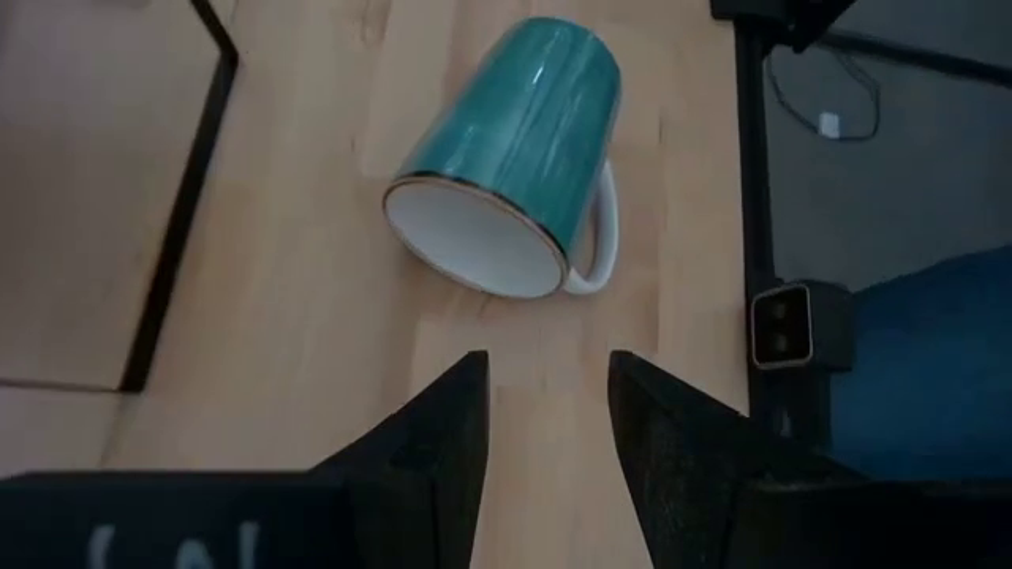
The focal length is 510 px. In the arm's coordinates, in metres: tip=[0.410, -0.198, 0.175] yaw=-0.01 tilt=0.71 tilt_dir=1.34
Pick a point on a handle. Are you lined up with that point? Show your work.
Handle: pixel (581, 285)
Going straight down, the gripper lands at: (471, 437)
Gap right in the image ≈ 0.057 m
Gap up in the image ≈ 0.082 m
Image right, in the arm's axes = (cos(yaw), sin(yaw)) = (cos(-0.01), sin(-0.01)) = (1.000, -0.010)
Image up, in the arm's axes = (-sin(yaw), cos(yaw)) = (0.010, 1.000)
Move = gap right × image right + gap up × image up = 0.057 × (1.000, -0.010) + 0.082 × (0.010, 1.000) = (0.058, 0.081) m
New position = tip + move = (0.410, -0.198) + (0.058, 0.081) = (0.468, -0.117) m
Length of the move = √(0.058² + 0.081²) = 0.100 m
Lined up (within 0.02 m)? 0.100 ≥ 0.02, so no
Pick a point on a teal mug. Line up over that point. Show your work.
Teal mug: pixel (503, 174)
Going straight down, the gripper lands at: (471, 437)
Gap right in the image ≈ 0.000 m
Gap up in the image ≈ 0.096 m
Image right, in the arm's axes = (cos(yaw), sin(yaw)) = (cos(-0.01), sin(-0.01)) = (1.000, -0.010)
Image up, in the arm's axes = (-sin(yaw), cos(yaw)) = (0.010, 1.000)
Move = gap right × image right + gap up × image up = 0.000 × (1.000, -0.010) + 0.096 × (0.010, 1.000) = (0.001, 0.096) m
New position = tip + move = (0.410, -0.198) + (0.001, 0.096) = (0.411, -0.102) m
Length of the move = √(0.001² + 0.096²) = 0.096 m
Already lined up (within 0.02 m)? 0.096 ≥ 0.02, so no
